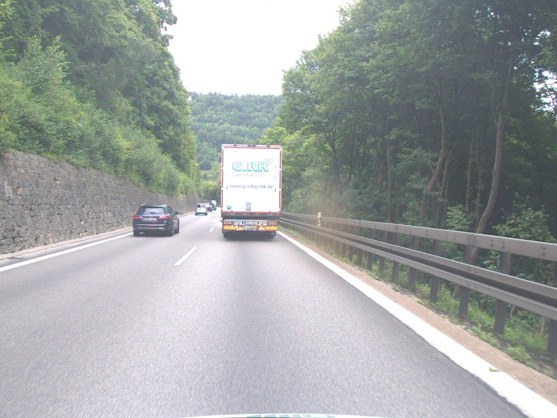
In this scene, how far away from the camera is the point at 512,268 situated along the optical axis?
7707mm

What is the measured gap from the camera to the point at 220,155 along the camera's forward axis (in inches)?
898

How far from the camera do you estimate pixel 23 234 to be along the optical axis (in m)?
17.0

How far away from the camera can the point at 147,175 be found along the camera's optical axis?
4729 cm

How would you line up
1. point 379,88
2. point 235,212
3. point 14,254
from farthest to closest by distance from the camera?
point 379,88 → point 235,212 → point 14,254

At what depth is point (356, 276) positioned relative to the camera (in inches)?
479

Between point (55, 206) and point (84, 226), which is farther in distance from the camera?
point (84, 226)

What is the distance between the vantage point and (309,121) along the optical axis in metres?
40.9

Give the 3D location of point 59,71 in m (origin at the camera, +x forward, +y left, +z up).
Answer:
(25.26, 9.96, 5.93)

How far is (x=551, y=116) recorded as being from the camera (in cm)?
1867

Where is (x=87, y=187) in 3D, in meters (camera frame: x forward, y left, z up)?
(26.15, 8.95, 0.98)

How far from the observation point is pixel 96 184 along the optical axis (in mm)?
28180

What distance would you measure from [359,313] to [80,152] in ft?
68.3

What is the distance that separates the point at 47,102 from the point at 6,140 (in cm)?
767

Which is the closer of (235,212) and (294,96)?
(235,212)

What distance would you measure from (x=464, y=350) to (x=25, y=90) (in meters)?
21.8

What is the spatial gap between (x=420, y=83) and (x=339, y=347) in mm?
18681

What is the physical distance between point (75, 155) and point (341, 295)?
63.3ft

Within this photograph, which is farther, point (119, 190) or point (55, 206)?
point (119, 190)

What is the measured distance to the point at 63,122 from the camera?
23.7 meters

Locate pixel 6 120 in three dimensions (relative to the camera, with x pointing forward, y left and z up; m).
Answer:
(16.81, 8.27, 2.58)

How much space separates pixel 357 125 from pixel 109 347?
3594cm

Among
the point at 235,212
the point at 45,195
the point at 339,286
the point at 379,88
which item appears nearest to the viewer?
the point at 339,286
